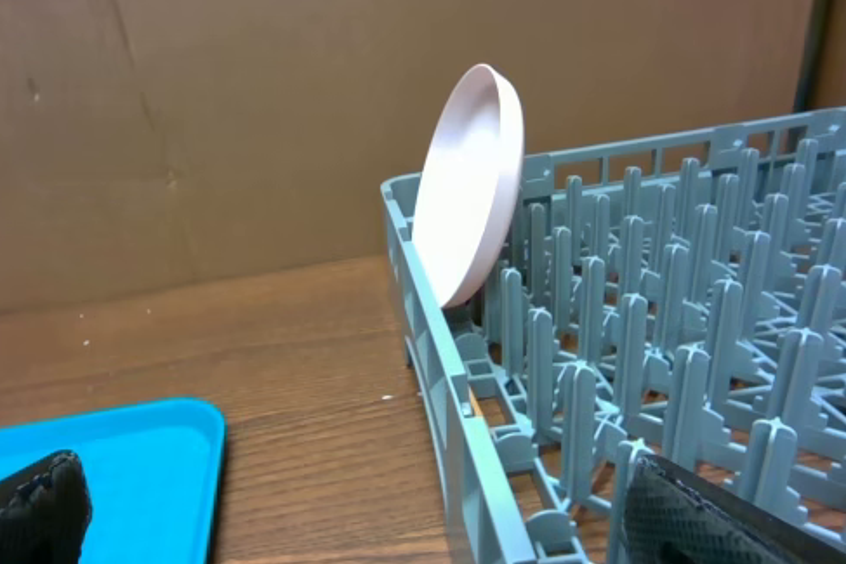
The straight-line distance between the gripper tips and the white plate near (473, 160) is 393 mm.
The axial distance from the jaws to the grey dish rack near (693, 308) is 282 mm.
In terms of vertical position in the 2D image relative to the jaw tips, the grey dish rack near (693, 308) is further up.
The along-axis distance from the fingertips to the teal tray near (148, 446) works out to 236 mm.
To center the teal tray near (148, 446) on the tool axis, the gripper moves 146 mm left and 201 mm down.
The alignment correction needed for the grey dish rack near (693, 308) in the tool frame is 238 mm right and 113 mm down.
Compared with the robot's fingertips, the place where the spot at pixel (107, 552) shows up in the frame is lower.
